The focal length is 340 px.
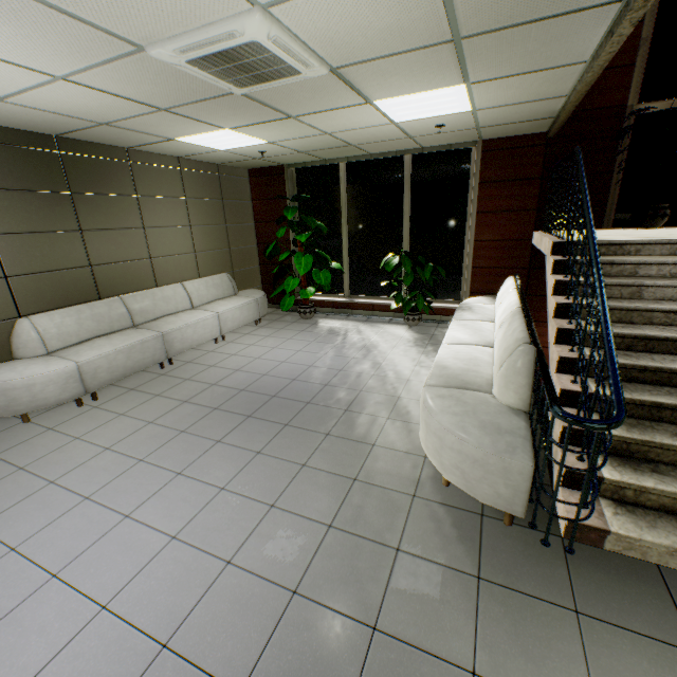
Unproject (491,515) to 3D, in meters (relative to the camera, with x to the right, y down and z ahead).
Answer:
(1.12, 1.30, 2.48)

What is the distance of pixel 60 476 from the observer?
3080 millimetres

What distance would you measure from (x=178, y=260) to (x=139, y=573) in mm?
5411

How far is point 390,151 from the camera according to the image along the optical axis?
21.4ft

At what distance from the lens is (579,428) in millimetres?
2557

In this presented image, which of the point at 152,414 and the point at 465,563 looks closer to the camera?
the point at 465,563

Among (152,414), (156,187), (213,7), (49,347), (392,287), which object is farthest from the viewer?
(392,287)

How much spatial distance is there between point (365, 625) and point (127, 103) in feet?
15.7

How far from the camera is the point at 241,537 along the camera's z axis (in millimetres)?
2395

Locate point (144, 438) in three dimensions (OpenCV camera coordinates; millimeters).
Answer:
(-2055, 1058, 3584)

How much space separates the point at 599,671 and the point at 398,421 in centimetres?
225

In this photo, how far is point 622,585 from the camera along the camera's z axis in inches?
78.1

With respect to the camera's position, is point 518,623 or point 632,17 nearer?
point 518,623

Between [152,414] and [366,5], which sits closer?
[366,5]

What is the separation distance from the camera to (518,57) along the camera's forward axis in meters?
2.79

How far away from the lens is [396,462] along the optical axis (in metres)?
3.06

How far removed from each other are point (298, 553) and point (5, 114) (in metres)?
5.16

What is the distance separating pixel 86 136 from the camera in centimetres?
455

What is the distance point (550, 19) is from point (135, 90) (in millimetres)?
3379

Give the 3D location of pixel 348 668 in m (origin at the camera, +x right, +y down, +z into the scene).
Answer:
(0.05, 1.63, 1.67)

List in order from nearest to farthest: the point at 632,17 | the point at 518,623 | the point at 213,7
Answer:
1. the point at 518,623
2. the point at 213,7
3. the point at 632,17

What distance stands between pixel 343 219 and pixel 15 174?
5272mm

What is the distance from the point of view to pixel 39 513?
2.68 metres
